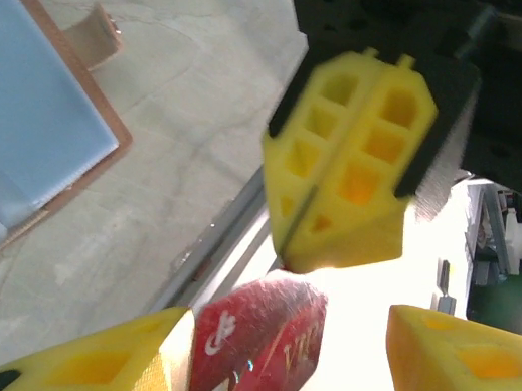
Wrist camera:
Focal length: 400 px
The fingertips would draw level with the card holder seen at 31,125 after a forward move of 0.093 m.
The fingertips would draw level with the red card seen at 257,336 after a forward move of 0.012 m.
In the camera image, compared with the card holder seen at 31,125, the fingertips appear lower.
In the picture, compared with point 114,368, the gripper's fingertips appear higher.
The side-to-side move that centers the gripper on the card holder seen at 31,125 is 0.110 m to the left.
